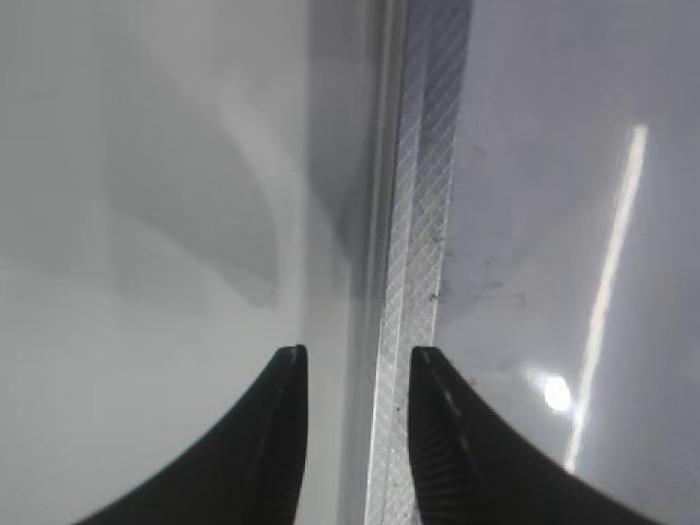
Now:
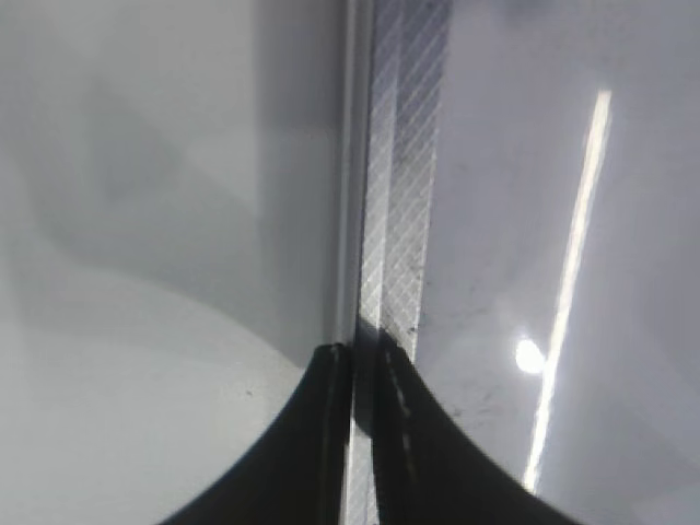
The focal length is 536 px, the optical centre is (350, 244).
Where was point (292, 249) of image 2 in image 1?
[333, 221]
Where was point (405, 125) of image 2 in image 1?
[431, 111]
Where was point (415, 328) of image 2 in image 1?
[435, 295]
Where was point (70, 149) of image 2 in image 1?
[160, 127]
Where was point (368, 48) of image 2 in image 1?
[401, 49]
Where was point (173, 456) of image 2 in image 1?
[224, 403]
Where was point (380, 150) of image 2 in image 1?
[409, 134]
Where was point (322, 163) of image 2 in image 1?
[360, 146]
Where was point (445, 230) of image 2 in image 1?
[465, 207]
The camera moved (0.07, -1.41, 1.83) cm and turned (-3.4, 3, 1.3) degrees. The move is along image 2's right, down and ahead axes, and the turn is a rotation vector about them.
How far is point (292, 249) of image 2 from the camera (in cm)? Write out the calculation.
In image 1: (333, 221)
Lens distortion: small
Without the rotation = (333, 221) rotated by (3.4, -3, -1.3) degrees = (304, 190)
Shift in y = 190 - 249 = -59 px
Pixels from centre = 190 - 244 = -54 px
Depth = (focal length * move down - pixels from centre * move ahead) / shift = (536 * (-1.41) - (-54) * 1.83) / (-59) = (-755.76 - (-98.82)) / (-59) = -656.94 / (-59) = 11.1 cm
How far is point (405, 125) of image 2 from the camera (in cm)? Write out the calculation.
In image 1: (431, 111)
Lens distortion: small
Without the rotation = (431, 111) rotated by (3.4, -3, -1.3) degrees = (400, 76)
Shift in y = 76 - 125 = -49 px
Pixels from centre = 76 - 244 = -168 px
Depth = (focal length * move down - pixels from centre * move ahead) / shift = (536 * (-1.41) - (-168) * 1.83) / (-49) = (-755.76 - (-307.44)) / (-49) = -448.32 / (-49) = 9.1 cm
